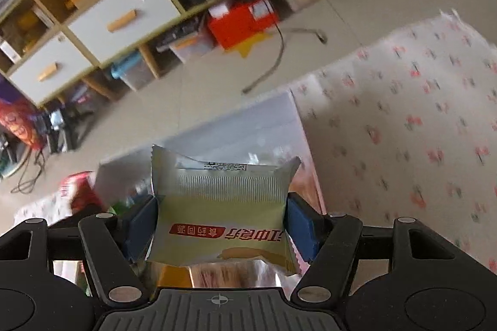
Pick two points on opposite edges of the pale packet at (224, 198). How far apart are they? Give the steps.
True span ~ 4.1 cm
Edge pixels: (220, 260), (227, 163)
Span in pixels = sqrt((227 - 220)**2 + (260 - 163)**2) = 97 px
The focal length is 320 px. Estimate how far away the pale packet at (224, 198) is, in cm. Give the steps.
Distance = focal length * true span / span in pixels = 320 * 4.1 / 97 = 13.5 cm
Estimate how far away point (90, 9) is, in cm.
96.5
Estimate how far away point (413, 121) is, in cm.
26.3
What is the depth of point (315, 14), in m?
0.991
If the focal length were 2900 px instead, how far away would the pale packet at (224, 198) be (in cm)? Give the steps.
Distance = focal length * true span / span in pixels = 2900 * 4.1 / 97 = 122.6 cm
